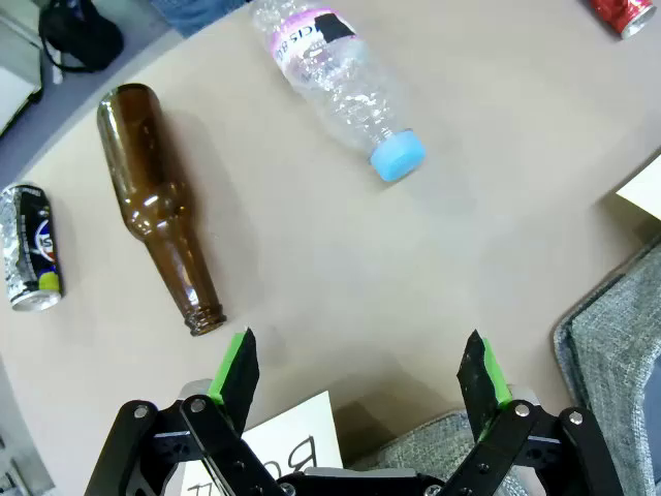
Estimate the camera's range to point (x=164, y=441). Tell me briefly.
Approximately 9.0 cm.
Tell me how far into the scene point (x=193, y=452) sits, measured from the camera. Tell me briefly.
9.4 cm, roughly.
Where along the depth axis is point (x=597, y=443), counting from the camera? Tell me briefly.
7.2 cm or so.
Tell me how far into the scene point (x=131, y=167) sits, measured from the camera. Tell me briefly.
Roughly 19.2 cm from the viewpoint.
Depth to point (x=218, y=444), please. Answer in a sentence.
Its depth is about 8.1 cm.
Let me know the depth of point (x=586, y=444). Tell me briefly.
Somewhere near 7.3 cm.
